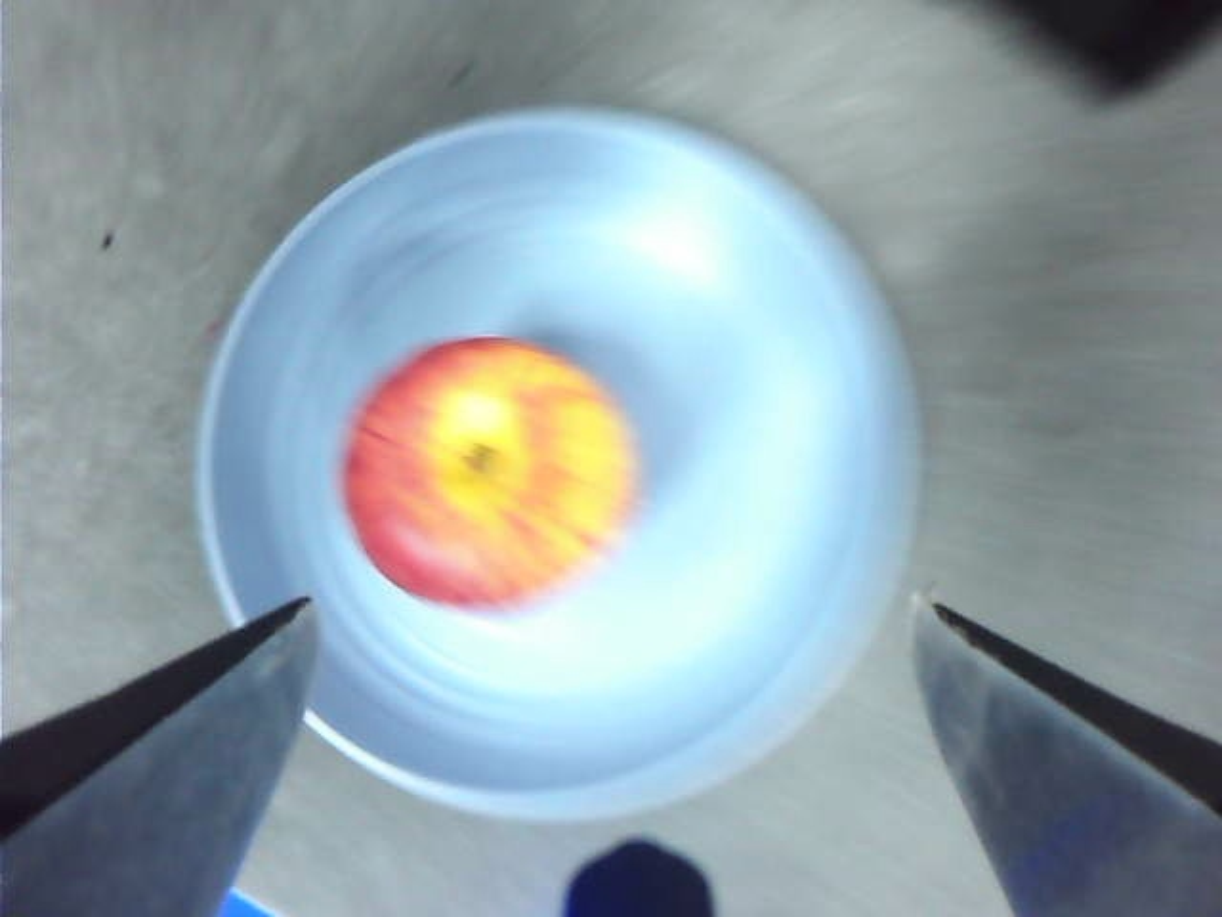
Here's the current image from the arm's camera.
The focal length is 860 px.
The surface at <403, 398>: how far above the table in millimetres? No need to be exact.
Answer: Approximately 75 mm
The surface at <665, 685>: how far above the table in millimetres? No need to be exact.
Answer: Approximately 0 mm
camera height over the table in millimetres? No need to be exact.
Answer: Approximately 270 mm
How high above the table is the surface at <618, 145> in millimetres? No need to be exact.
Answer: Approximately 16 mm
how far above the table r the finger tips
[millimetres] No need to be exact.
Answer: Approximately 137 mm
